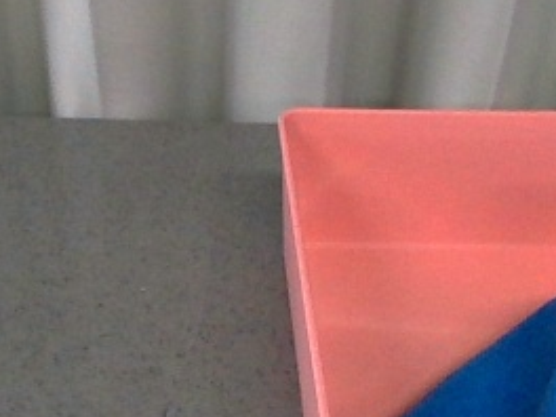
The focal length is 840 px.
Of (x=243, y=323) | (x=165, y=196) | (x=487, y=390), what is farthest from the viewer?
(x=165, y=196)

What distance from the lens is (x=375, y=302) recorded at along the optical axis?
532 mm

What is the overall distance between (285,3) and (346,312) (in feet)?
0.849

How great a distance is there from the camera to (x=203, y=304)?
52.3 cm

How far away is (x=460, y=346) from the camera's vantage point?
1.666 ft

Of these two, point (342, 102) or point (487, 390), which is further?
point (342, 102)

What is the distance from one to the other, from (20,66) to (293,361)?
38.9 cm

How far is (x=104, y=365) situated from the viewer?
48.0cm

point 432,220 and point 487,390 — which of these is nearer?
point 487,390

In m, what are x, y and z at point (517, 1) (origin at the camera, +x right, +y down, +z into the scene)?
(0.183, -0.160, 0.649)

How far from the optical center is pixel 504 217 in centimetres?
57.7

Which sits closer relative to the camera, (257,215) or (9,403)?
(9,403)

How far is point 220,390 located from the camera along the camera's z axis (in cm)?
47.1

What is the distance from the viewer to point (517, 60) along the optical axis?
68.9cm

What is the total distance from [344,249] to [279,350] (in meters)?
0.103

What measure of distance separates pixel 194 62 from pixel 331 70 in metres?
0.117

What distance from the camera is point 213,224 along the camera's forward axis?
0.589m

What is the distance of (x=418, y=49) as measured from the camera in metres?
0.698

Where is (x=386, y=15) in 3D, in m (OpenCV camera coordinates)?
(0.089, -0.159, 0.688)

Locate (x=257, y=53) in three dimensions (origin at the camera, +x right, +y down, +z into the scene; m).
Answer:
(-0.017, -0.127, 0.683)

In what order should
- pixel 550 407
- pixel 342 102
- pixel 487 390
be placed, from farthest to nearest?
1. pixel 342 102
2. pixel 487 390
3. pixel 550 407

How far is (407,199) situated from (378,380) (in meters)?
0.133

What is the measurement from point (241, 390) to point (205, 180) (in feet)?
0.682
